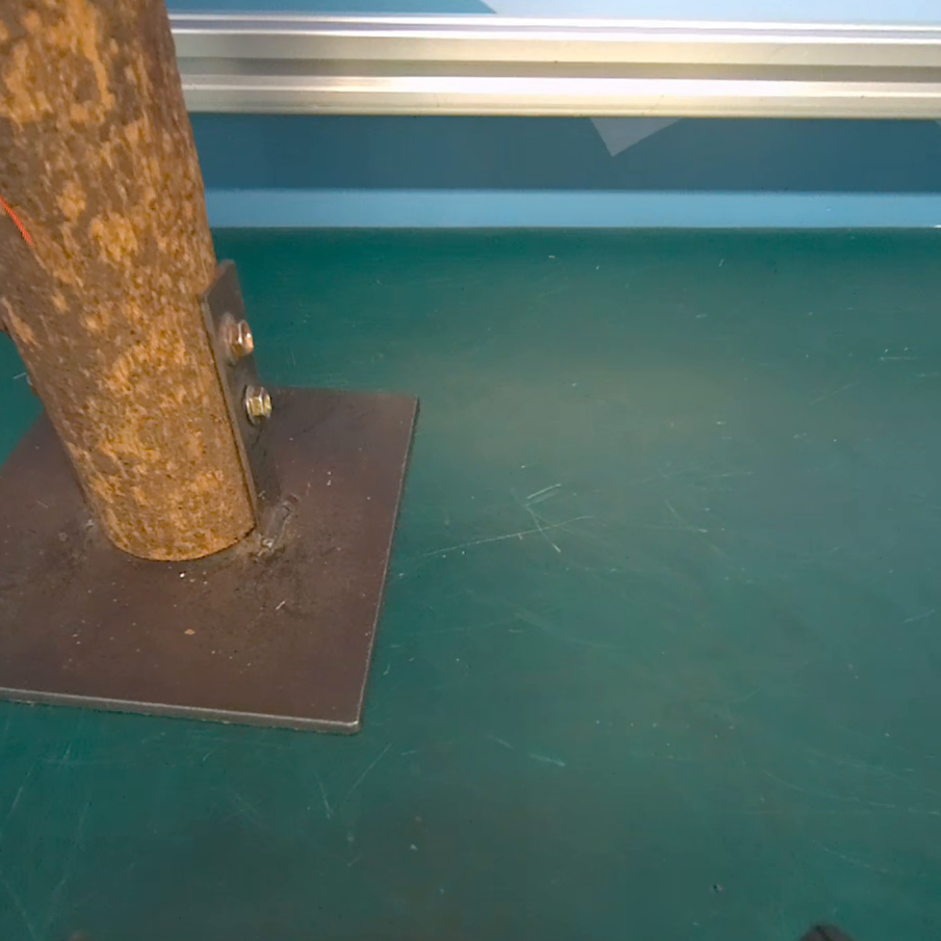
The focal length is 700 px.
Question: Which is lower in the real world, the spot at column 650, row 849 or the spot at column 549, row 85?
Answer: The spot at column 650, row 849

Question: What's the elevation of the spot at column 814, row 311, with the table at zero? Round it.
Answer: ~0.00 m

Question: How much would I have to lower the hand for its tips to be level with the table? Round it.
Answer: ~0.07 m

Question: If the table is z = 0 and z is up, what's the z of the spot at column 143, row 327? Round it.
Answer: ~0.08 m

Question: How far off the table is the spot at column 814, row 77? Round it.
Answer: ~0.07 m

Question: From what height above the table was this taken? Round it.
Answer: ~0.17 m

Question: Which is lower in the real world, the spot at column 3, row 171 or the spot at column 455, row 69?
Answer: The spot at column 455, row 69

